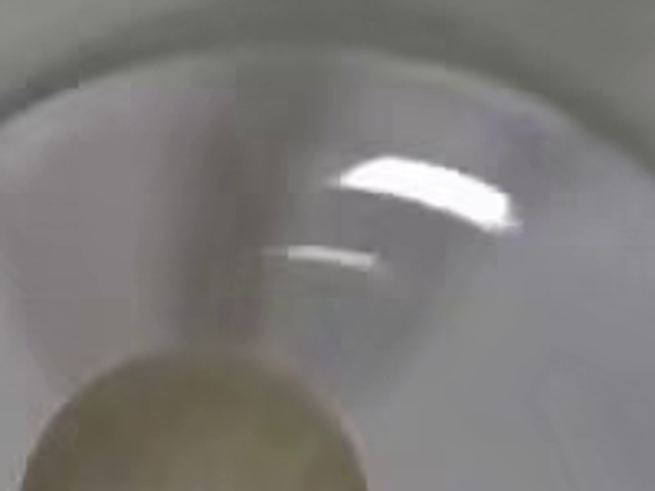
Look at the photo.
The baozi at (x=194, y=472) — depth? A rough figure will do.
roughly 9 inches

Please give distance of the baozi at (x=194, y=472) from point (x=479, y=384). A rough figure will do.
roughly 5 inches

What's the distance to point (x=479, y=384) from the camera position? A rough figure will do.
roughly 13 inches

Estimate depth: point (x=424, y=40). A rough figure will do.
roughly 13 inches

